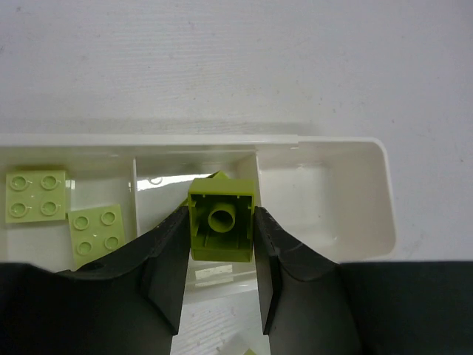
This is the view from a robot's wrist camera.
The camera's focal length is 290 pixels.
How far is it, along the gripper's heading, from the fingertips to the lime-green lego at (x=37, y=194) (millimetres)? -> 23
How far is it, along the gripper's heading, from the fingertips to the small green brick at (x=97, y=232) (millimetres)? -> 9
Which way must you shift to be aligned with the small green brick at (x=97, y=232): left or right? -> left
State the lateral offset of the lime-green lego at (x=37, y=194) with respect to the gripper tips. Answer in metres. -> 0.116 left
